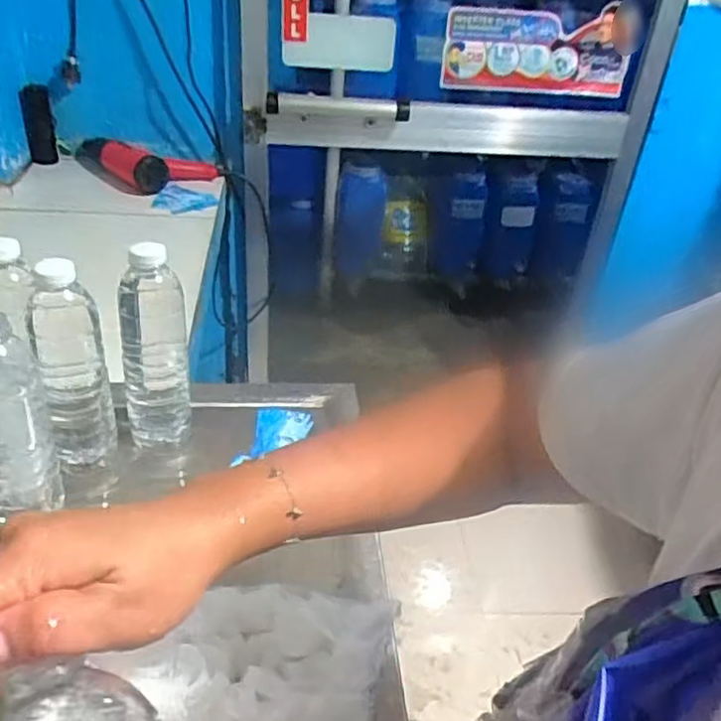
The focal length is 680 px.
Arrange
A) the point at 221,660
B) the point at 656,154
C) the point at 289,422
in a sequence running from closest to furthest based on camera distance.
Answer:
the point at 221,660 < the point at 289,422 < the point at 656,154

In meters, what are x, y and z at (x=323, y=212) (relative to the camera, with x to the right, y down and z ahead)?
(-0.127, -0.506, 2.309)

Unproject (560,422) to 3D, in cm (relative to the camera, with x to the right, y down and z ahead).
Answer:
(10.1, 3.1, 34.1)

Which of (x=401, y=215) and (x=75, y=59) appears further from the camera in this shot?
(x=401, y=215)

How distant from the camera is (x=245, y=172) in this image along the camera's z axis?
1473mm

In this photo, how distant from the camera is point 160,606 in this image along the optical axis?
26.5cm

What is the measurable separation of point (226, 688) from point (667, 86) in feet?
5.46

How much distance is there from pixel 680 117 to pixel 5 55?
1.51 metres

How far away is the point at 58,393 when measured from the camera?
59.8 cm

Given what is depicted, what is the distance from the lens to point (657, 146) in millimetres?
1696

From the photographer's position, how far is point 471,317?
8.552 feet

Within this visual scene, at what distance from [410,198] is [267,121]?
3.794 feet

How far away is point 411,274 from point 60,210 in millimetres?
1645

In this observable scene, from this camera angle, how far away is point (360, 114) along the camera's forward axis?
1396mm

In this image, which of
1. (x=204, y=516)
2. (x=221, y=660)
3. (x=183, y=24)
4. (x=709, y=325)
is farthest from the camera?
(x=183, y=24)

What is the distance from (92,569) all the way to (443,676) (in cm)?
143.6

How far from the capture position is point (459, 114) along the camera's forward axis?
149.0 cm

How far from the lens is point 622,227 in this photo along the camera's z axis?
1.83 meters

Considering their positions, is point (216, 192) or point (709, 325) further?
point (216, 192)

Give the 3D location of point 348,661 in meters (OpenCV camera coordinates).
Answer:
(-0.009, 0.207, 0.465)

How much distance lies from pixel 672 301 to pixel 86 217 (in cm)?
153.4

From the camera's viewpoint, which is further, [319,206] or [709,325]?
[319,206]

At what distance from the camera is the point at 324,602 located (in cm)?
50.9
